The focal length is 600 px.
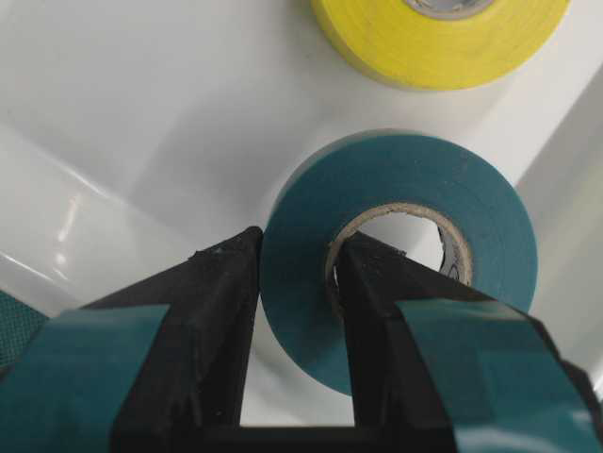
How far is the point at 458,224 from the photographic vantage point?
0.12m

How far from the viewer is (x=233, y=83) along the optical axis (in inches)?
7.13

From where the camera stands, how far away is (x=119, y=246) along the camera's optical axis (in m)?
0.17

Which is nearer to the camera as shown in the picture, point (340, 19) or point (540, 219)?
point (340, 19)

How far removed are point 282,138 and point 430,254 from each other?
0.06m

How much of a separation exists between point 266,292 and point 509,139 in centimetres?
10.8

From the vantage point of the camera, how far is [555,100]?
0.631 ft

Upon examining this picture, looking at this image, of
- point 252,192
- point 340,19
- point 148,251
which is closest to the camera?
point 148,251

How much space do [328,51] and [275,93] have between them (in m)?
0.02

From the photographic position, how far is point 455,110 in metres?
0.19

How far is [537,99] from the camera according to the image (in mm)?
192

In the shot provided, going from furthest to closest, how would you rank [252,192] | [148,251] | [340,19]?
[252,192], [340,19], [148,251]

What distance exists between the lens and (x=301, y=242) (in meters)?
0.12

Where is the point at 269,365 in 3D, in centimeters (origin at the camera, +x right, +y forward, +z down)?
(-0.7, 18.9, 4.6)

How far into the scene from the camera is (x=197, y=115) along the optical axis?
181 millimetres

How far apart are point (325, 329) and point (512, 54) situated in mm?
98

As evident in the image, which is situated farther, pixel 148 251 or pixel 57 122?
pixel 57 122

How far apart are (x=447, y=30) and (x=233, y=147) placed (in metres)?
0.07

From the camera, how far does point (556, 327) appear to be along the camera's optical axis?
0.310 ft

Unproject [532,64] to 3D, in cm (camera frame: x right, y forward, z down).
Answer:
(7.6, 19.0, -5.0)

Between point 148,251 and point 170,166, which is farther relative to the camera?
point 170,166

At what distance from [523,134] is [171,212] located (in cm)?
11.5

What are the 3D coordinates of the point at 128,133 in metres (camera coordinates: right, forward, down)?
(-0.049, 0.180, -0.026)
